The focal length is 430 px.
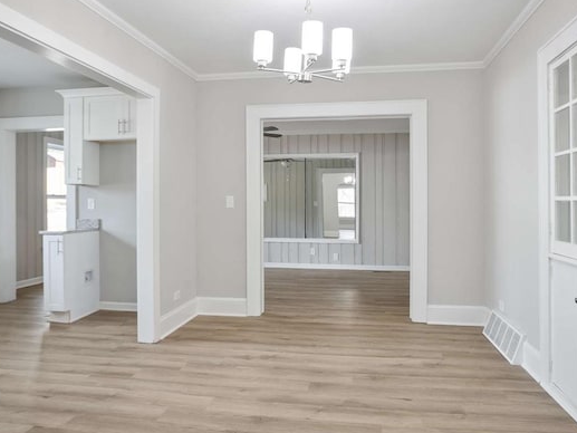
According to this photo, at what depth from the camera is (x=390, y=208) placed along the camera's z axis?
7927 mm

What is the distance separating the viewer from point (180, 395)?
2732mm

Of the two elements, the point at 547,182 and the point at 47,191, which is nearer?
the point at 547,182

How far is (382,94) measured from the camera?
4462mm

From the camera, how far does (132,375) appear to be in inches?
120

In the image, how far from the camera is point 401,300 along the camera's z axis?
18.0 ft

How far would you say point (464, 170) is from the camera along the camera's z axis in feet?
14.3

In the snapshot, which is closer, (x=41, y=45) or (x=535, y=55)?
(x=41, y=45)

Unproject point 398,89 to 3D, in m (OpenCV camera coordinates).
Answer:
(1.13, -1.30, 4.44)

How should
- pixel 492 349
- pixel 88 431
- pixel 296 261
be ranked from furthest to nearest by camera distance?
pixel 296 261 > pixel 492 349 > pixel 88 431

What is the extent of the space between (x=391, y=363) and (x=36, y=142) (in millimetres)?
6040

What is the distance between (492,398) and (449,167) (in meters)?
2.36

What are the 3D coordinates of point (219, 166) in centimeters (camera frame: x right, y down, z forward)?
(-76, -55, 471)

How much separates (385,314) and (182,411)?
112 inches

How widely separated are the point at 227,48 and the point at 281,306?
2.95m

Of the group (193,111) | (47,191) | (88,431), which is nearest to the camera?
(88,431)

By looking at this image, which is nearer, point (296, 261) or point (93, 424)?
point (93, 424)

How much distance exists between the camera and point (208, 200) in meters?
4.74

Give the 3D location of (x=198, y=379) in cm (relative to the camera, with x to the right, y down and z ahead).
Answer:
(-63, 113, 298)

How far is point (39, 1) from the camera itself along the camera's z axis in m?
2.47

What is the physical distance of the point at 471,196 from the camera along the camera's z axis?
436 cm

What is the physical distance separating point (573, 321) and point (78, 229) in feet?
15.6

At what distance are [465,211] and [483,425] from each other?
243 cm
